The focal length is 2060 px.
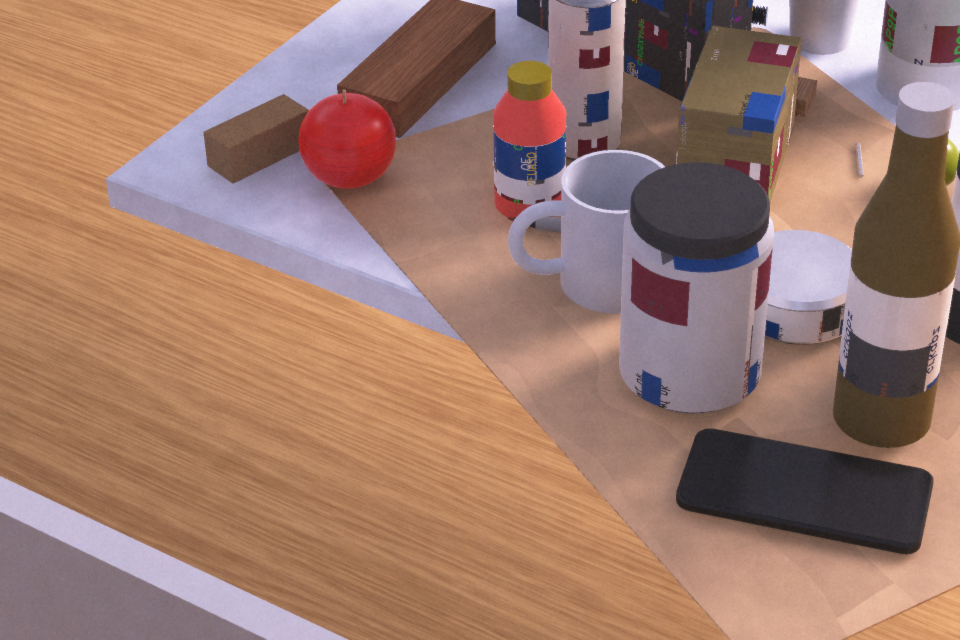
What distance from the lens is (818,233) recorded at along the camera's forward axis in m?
1.35

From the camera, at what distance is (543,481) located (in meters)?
2.11

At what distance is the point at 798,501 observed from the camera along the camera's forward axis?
1195mm

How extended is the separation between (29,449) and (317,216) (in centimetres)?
83.5

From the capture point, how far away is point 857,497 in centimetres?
119.7

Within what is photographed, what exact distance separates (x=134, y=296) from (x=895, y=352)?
4.379 feet

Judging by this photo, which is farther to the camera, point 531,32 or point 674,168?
point 531,32

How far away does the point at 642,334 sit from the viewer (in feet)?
4.07

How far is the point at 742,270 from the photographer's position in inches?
47.23

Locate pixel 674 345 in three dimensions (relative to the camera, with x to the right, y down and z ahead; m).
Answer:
(0.116, 0.015, 1.231)

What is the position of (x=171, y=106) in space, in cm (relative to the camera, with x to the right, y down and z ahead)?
(-40.2, -27.8, 267.9)

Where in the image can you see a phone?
(806, 490)

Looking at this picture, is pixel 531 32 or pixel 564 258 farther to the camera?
pixel 531 32

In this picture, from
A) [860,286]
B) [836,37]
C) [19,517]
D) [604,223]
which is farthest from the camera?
[836,37]

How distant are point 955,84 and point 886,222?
40.1 cm

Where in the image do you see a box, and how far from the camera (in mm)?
(255, 138), 1466 mm

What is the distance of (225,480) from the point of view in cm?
212.2

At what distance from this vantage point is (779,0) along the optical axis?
166.3 cm

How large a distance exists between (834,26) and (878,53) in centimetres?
4.5
